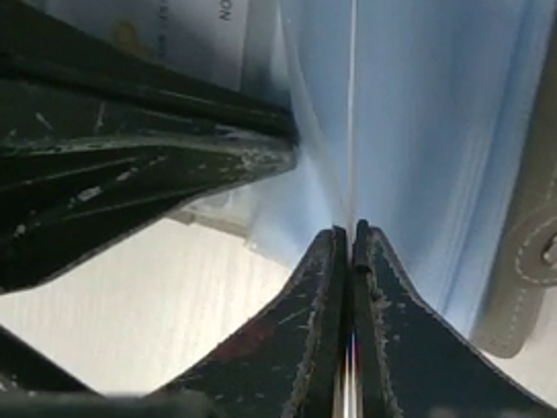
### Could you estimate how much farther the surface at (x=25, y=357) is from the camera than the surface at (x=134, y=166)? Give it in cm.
15.4 cm.

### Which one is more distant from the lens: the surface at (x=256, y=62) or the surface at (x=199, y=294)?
The surface at (x=199, y=294).

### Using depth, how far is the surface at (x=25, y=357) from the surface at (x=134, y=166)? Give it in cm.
18.2 cm.

